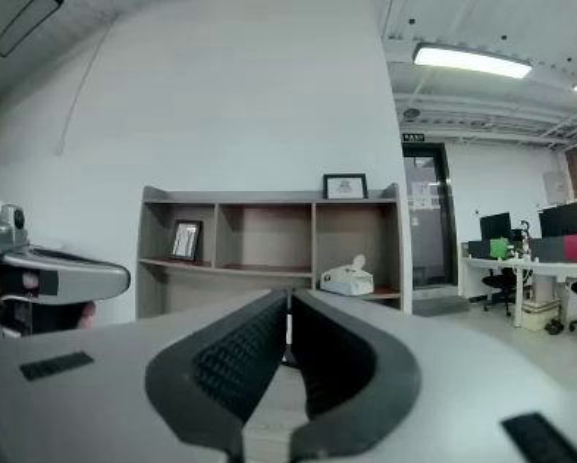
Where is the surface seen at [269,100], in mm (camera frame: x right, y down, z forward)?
(-83, -538, 812)

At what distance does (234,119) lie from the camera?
831 millimetres

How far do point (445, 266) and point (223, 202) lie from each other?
11.771 feet

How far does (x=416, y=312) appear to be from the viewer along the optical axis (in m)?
2.734

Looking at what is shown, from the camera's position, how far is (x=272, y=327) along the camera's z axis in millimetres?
100

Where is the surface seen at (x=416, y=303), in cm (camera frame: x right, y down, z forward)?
(178.2, 107.8, 291.2)

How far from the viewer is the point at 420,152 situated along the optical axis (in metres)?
3.178

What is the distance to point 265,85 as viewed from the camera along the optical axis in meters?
0.818

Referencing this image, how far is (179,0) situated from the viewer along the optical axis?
3.143 feet

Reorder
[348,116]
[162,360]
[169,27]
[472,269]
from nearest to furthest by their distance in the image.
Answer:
[162,360] < [348,116] < [169,27] < [472,269]

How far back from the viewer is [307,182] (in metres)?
0.776

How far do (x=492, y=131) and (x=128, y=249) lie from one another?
480.2 cm

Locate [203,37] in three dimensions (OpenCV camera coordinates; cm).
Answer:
(-49.1, -104.7, 89.1)

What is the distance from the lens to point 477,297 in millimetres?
2781

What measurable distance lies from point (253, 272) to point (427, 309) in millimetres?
3029

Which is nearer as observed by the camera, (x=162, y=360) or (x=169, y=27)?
(x=162, y=360)

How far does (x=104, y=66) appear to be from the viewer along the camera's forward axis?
1011 mm

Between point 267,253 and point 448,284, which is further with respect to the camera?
point 448,284

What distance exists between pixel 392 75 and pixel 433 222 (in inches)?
90.23

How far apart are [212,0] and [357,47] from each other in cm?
105.5

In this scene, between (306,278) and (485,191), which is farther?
(485,191)

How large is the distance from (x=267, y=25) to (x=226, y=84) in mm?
426

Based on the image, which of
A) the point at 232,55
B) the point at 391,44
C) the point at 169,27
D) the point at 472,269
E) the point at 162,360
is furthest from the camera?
the point at 472,269
